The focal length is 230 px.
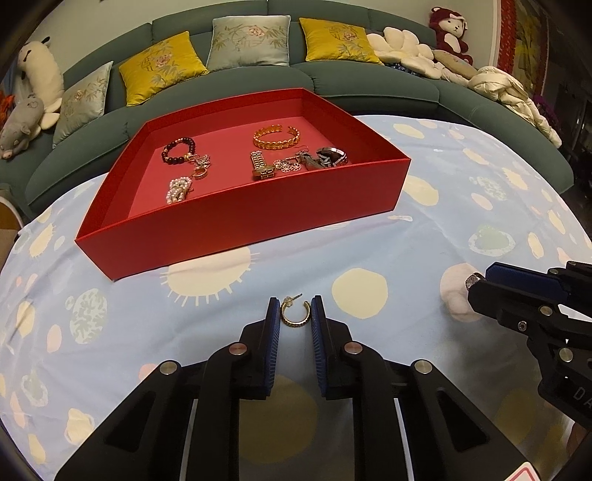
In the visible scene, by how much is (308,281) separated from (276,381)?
62 mm

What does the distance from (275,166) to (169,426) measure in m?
0.203

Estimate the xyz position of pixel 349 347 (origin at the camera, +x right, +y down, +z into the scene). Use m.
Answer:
(0.019, 0.036, 0.078)

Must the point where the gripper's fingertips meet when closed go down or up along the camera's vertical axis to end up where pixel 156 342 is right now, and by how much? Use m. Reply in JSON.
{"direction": "down", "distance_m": 0.021}

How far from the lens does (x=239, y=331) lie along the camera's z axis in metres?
0.118

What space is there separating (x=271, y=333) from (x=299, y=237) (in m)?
0.080

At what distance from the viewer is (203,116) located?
26.8cm

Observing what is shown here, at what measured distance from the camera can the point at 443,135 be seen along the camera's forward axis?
0.985ft

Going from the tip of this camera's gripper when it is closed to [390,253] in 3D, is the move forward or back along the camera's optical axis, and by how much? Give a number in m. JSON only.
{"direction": "forward", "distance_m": 0.018}

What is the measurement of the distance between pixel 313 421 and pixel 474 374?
9.8cm

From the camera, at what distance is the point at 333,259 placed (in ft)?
0.482

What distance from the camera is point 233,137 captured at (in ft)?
0.895

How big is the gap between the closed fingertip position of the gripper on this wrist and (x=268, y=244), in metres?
0.048

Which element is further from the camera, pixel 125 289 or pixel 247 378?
pixel 125 289

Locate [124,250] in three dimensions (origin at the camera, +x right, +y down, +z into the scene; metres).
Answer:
(-0.113, 0.001, 0.119)

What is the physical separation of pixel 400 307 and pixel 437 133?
344 mm

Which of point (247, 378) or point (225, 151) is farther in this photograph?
point (225, 151)

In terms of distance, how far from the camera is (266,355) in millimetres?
78

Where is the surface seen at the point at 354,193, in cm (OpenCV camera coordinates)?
(3.8, -3.7, 14.8)

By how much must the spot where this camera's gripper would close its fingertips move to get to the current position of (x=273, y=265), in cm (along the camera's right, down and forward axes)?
(-1.4, -2.4, 1.3)

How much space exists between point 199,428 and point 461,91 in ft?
4.705

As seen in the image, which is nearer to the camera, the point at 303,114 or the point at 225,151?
the point at 225,151

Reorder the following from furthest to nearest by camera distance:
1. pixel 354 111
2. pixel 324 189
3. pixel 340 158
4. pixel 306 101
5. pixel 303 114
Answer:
pixel 354 111, pixel 303 114, pixel 306 101, pixel 340 158, pixel 324 189

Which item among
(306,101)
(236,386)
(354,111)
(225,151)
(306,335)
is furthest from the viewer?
(354,111)

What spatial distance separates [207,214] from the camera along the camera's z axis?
0.406 ft

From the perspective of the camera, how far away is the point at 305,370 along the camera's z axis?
4.12 inches

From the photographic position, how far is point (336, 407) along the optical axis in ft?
0.300
